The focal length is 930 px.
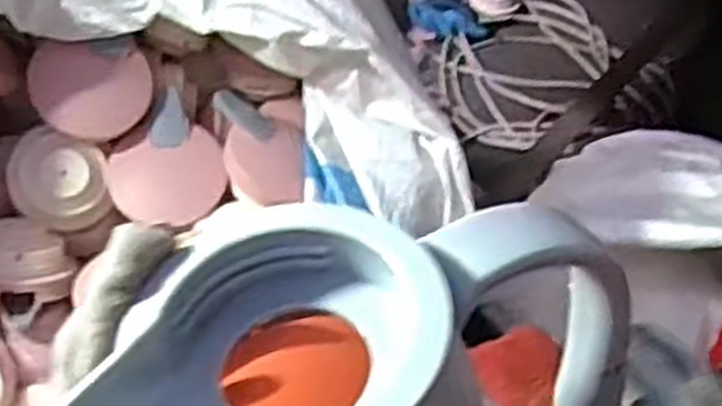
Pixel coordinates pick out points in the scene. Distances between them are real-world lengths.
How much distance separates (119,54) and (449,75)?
803 mm

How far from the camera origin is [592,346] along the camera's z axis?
32.0 cm

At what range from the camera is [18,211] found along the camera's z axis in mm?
707

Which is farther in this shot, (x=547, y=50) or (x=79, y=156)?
(x=547, y=50)

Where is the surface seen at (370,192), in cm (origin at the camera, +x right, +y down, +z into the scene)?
(0.7, -0.8, 66.8)

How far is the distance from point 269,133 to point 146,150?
0.095 metres

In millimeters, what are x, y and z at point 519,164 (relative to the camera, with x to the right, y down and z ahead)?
(209, -51, 1231)

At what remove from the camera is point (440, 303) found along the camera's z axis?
0.235 m

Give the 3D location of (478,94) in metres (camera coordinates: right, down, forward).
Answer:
(0.179, -0.165, 1.417)

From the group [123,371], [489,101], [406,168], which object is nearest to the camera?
[123,371]

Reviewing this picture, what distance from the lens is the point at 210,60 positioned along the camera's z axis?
0.782 metres

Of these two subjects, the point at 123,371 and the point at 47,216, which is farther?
the point at 47,216

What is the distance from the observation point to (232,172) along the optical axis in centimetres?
69.7

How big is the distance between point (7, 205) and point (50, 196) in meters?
0.048

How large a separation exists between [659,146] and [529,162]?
292 mm

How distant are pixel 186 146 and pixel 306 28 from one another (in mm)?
151

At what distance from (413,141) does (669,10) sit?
3.573 feet

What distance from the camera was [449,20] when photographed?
4.931ft

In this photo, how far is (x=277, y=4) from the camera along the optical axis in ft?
2.050

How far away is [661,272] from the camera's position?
105.1cm

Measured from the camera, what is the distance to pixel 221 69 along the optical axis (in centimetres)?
78.1

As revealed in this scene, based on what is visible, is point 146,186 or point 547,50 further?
point 547,50

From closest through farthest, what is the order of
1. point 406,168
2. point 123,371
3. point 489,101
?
point 123,371 → point 406,168 → point 489,101
